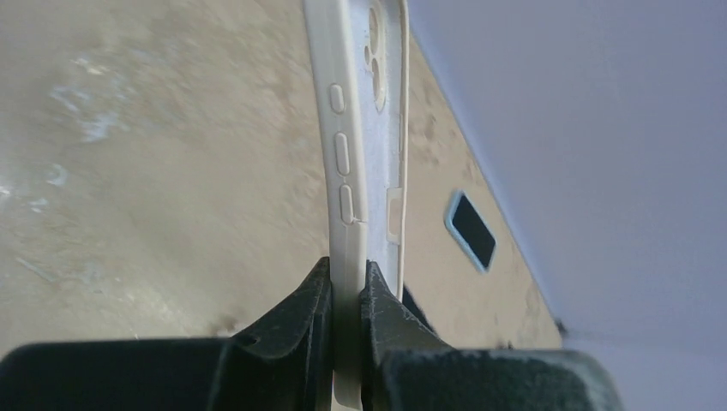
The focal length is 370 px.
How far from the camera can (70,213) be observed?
259mm

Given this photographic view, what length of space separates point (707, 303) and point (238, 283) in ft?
2.799

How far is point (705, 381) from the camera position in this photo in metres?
0.754

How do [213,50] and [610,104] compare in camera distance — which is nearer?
[213,50]

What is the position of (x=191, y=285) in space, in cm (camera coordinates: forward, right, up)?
(31.1, -15.1, -6.5)

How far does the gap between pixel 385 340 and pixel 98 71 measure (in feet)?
1.054

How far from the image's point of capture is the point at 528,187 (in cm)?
71.0

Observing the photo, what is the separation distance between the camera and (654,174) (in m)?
0.576

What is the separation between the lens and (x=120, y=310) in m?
0.274

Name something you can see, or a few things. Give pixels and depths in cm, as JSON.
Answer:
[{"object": "case", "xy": [360, 128], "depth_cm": 10.3}]

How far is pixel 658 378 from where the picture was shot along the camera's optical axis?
79.7cm

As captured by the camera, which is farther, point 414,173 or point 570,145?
point 570,145

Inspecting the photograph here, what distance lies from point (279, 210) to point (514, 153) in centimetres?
47.7

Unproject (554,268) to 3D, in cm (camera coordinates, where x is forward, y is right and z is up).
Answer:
(83.1, 42.0, -13.6)

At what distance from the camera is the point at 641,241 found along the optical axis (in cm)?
67.1

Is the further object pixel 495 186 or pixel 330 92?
pixel 495 186

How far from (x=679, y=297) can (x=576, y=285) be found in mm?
181

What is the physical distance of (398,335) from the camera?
0.252 ft
